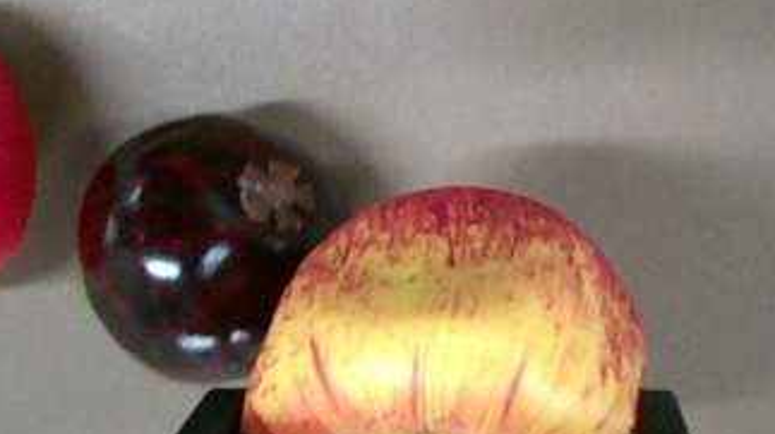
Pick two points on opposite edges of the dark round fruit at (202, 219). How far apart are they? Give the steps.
Physical span ≈ 5.3 cm
Opposite edges: (128, 351), (253, 130)
Span in the image = √((253 − 128)² + (351 − 130)²) = 254 px
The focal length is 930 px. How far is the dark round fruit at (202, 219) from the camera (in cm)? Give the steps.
Distance = focal length × physical span ÷ span in the image = 930 × 5.3 ÷ 254 = 19.4 cm
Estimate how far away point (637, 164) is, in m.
0.232
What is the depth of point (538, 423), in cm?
12.9
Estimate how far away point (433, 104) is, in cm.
23.3
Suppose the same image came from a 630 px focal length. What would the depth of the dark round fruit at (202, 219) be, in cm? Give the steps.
Distance = focal length × physical span ÷ span in the image = 630 × 5.3 ÷ 254 = 13.1 cm
